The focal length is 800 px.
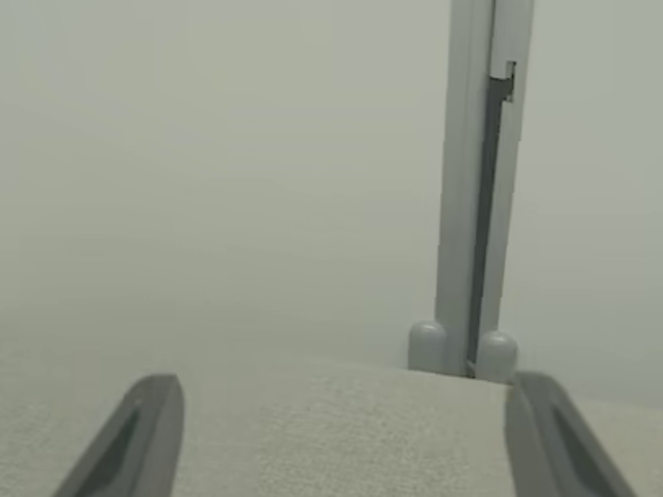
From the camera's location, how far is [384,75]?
75.9 centimetres

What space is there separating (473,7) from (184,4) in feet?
0.907

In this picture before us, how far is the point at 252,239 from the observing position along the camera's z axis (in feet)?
2.853

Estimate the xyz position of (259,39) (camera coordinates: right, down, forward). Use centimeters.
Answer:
(-7.1, -19.8, 78.2)

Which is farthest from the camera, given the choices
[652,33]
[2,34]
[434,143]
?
[2,34]

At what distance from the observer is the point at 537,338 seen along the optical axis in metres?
0.809

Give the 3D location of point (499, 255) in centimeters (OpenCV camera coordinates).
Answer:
(16.2, 0.7, 78.9)

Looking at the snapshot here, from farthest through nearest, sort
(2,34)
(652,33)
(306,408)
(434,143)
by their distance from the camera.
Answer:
(2,34)
(434,143)
(652,33)
(306,408)

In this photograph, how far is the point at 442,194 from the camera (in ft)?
2.577

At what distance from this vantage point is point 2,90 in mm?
892

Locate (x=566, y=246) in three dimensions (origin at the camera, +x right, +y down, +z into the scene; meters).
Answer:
(0.220, -0.002, 0.763)

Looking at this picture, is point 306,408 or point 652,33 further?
point 652,33

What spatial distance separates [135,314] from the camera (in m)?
0.951

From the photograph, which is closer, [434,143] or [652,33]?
[652,33]

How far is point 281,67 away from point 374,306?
0.857 ft

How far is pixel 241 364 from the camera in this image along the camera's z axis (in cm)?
50.8

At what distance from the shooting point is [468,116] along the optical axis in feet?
2.469

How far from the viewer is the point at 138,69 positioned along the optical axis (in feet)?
2.731

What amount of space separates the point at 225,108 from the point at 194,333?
0.274m

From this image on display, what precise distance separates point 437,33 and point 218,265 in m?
0.345

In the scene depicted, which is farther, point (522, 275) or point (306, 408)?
point (522, 275)

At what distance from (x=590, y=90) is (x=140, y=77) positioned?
0.439m

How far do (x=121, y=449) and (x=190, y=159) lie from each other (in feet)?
2.574
